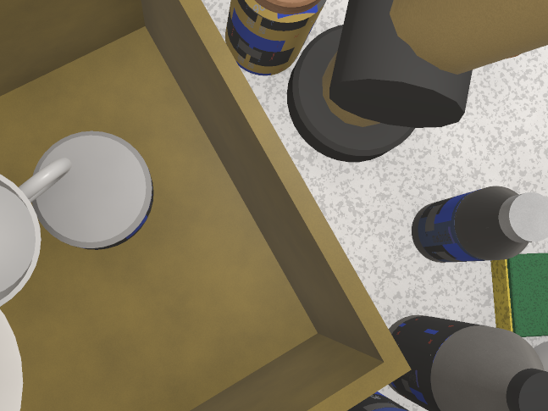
**Question:** How far is the can @ (x=96, y=191) from where the picture was taken? Use a full sentence.
**Answer:** The camera's distance to the can @ (x=96, y=191) comes out to 17.7 inches.

**Question:** depth of the jar @ (x=277, y=1)
Use a full sentence.
**Answer:** The camera's distance to the jar @ (x=277, y=1) comes out to 15.1 inches.

**Question:** I want the one farther from the camera, the bottle @ (x=478, y=378) or pixel (x=183, y=150). Use a full sentence.
**Answer:** Ranking the bottle @ (x=478, y=378) and pixel (x=183, y=150) by depth, the farther comes out as pixel (x=183, y=150).

**Question:** Please tell me the depth of pixel (x=538, y=401) as seen from the camera. Use a full sentence.
**Answer:** From the lens, pixel (x=538, y=401) is about 13.0 inches away.

